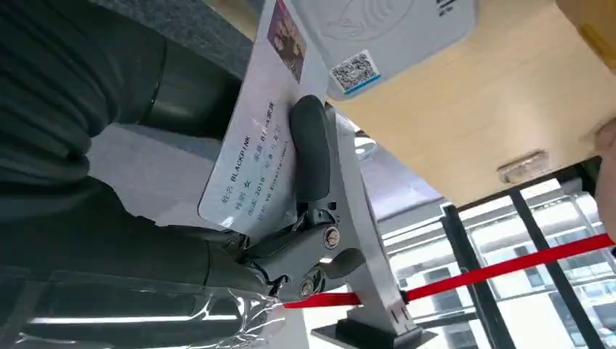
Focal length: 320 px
**Question:** How much distance separates the camera from the point at column 544, row 235?
**Answer:** Estimated at 2.65 meters.

**Question:** Less than 6.2 meters from the camera: is that where the point at column 444, row 309 is? (Y/N)
**Answer:** Y

**Question:** How far away from the viewer does the point at column 413, row 187 sit?
**Answer:** 2.58 meters, roughly.

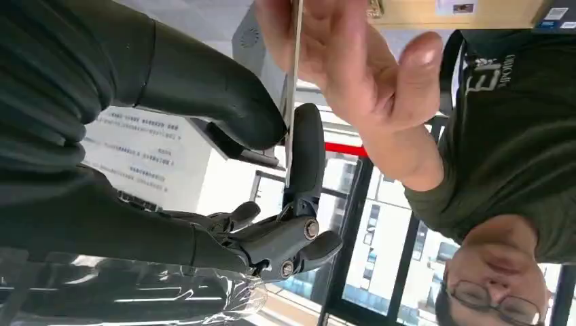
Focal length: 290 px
**Question:** How much distance separates the camera from the point at column 352, row 195?
**Answer:** Estimated at 3.02 meters.

**Question:** Less than 1 meter from the camera: is that where the point at column 213, row 203 is? (Y/N)
**Answer:** N

**Question:** How far away from the viewer does the point at column 340, row 308 sit?
**Answer:** 2.96 meters, roughly.

